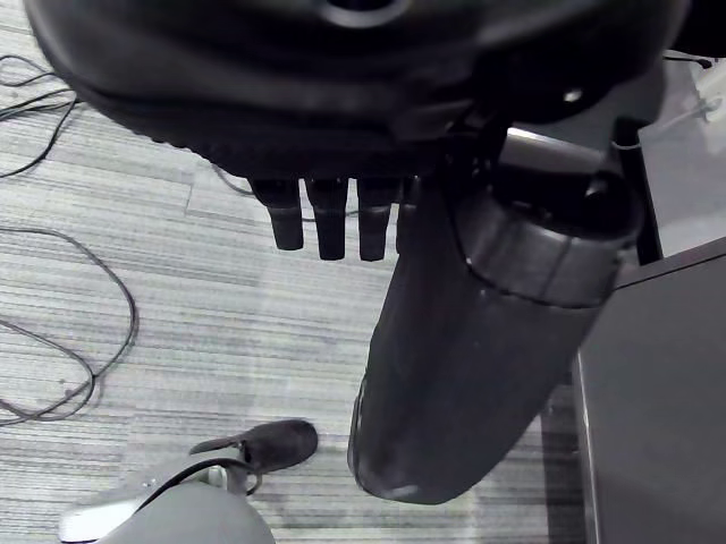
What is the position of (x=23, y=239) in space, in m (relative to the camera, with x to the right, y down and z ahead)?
(-0.592, -0.076, 0.573)

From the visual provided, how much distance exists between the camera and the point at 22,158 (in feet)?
2.002

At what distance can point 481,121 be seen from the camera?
0.171 feet

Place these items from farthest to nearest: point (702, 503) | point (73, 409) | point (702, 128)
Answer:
point (702, 128) → point (73, 409) → point (702, 503)

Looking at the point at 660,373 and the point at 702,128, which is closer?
the point at 660,373

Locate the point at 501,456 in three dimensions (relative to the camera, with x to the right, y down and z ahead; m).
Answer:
(0.029, 0.041, 0.082)

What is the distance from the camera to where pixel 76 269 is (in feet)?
1.906

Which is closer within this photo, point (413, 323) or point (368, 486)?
point (413, 323)

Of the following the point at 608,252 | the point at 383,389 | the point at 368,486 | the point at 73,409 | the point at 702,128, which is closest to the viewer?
the point at 608,252

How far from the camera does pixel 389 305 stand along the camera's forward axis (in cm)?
7.7

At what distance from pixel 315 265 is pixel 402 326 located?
637 millimetres

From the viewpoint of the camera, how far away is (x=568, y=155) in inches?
2.07

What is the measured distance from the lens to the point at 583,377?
1.461 ft

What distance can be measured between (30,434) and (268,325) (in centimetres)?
36.8

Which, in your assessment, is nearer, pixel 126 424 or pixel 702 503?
pixel 702 503

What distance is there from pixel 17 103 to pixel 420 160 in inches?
36.73

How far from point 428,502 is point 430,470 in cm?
1.7

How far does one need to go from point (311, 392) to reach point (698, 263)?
0.556 meters

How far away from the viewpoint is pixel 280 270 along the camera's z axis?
0.668 m

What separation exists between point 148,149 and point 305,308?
0.439m

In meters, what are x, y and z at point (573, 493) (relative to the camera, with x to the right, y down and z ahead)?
(0.385, 0.411, 0.681)

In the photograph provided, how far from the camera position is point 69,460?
506 mm

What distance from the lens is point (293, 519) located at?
0.551 metres
